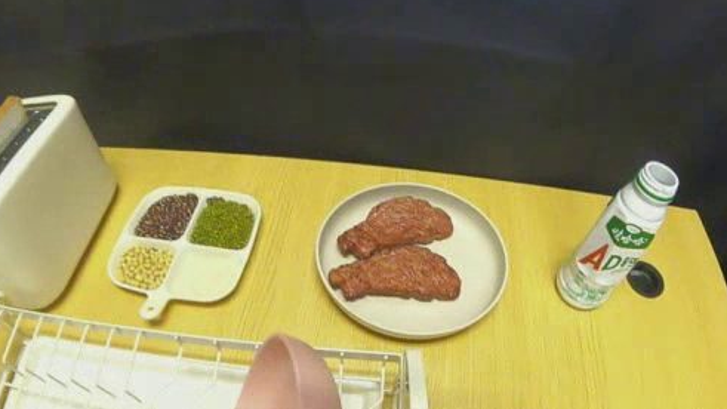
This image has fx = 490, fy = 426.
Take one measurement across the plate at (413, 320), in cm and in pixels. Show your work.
Physical size ≈ 20.4 cm
Opposite edges: (317, 261), (507, 261)
Apparent size = 507 - 317 = 190 px
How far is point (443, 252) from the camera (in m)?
0.529
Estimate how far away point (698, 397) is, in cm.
39.4
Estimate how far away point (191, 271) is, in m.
0.496
